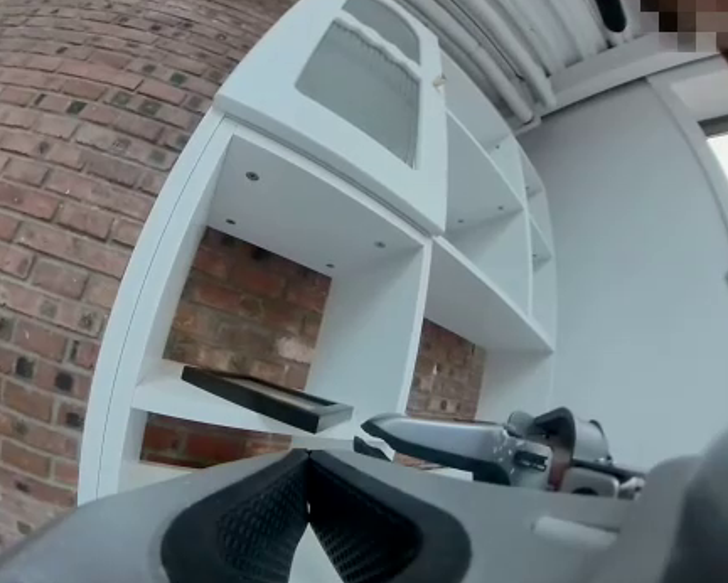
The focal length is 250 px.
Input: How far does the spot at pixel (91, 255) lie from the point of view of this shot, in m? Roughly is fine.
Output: 0.29 meters.
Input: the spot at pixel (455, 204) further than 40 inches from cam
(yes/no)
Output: No.
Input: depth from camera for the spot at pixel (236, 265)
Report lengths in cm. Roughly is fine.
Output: 46 centimeters.
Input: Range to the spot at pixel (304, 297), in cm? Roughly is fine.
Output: 55 centimeters.
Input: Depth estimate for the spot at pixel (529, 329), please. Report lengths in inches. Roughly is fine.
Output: 24 inches.
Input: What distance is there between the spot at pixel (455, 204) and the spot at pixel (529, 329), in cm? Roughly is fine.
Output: 38 centimeters.
